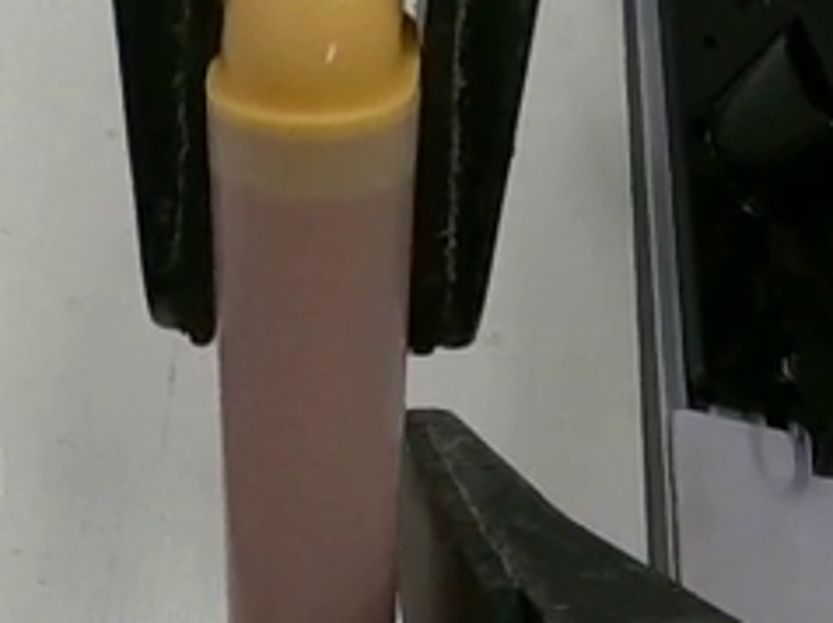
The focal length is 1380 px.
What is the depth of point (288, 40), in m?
0.09
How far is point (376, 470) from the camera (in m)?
0.10
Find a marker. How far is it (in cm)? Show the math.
Position in the image: (313, 78)
Edge pixels: (218, 267), (407, 267)
Span in the image = 407 - 218 = 189 px
True span: about 1.3 cm
Distance = focal length * true span / span in the image = 1380 * 1.3 / 189 = 9.5 cm
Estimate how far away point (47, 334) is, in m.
0.41
